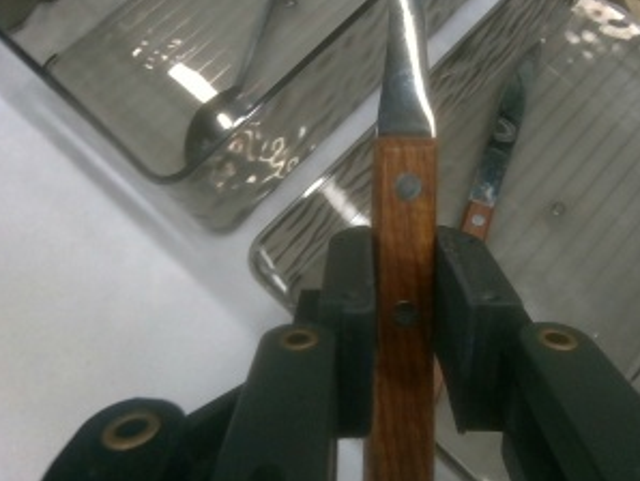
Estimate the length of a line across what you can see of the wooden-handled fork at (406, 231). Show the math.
Physical size ≈ 1.2 cm
Opposite edges: (373, 231), (435, 232)
Apparent size = sqrt((435 - 373)^2 + (232 - 231)^2) = 62 px
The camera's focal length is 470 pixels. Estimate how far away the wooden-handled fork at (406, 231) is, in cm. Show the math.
Distance from the camera = focal length * physical size / apparent size = 470 * 1.2 / 62 = 9.1 cm
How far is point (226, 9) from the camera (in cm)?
27.4
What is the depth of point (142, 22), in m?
0.271
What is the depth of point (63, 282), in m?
0.230
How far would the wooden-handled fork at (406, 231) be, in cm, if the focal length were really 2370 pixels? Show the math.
Distance from the camera = focal length * physical size / apparent size = 2370 * 1.2 / 62 = 45.9 cm
